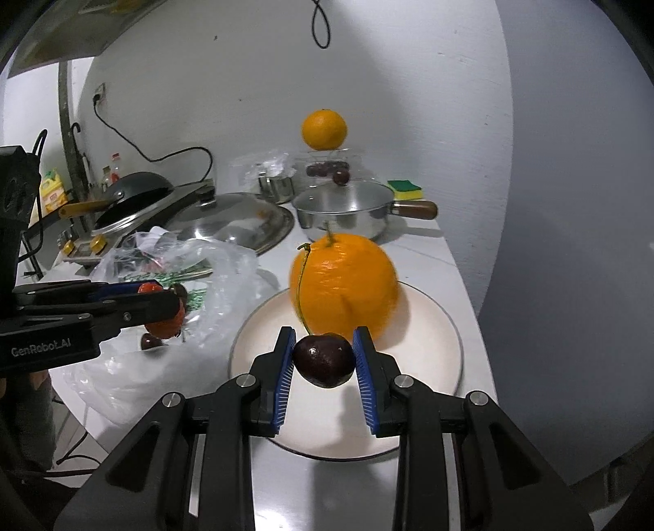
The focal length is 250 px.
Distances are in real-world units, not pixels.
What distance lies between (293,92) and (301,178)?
0.805ft

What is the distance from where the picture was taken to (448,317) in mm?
197

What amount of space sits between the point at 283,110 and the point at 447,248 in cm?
54.2

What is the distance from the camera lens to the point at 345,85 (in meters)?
0.515

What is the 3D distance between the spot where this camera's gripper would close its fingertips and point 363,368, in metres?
0.040

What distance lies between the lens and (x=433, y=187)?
61.2cm

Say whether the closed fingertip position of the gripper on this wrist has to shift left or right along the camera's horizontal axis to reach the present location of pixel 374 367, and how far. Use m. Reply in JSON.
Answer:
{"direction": "right", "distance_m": 0.018}

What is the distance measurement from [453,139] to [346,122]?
0.284m

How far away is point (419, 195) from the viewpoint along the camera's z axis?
54.4 cm

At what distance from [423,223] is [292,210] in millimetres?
293

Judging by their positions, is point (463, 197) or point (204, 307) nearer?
point (204, 307)

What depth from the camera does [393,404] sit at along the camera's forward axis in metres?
0.071

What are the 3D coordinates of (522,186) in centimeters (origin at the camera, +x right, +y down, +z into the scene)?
(35.2, -14.2, 32.6)

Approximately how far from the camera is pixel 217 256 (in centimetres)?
29.6

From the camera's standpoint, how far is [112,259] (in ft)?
0.987

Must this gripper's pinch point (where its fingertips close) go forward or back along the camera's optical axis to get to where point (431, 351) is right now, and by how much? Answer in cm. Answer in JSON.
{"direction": "forward", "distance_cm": 6.3}

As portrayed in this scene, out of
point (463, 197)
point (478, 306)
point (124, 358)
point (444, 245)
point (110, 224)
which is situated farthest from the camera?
point (478, 306)

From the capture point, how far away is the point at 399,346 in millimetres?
211

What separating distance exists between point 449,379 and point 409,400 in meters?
0.115

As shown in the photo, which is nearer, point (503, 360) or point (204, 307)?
point (204, 307)

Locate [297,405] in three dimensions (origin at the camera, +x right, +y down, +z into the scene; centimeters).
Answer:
(-2.0, 10.8, 17.3)

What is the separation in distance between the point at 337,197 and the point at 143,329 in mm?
362

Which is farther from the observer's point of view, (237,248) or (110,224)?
(110,224)

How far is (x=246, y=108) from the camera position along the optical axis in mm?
588

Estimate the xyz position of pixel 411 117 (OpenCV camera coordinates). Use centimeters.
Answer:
(22.2, -37.6, 52.6)

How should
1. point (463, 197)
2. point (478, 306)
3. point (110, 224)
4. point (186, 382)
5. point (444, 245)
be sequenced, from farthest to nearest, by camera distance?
point (478, 306) > point (463, 197) > point (110, 224) > point (444, 245) > point (186, 382)

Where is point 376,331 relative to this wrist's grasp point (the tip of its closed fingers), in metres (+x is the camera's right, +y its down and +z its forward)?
(0.040, 0.014, 0.059)
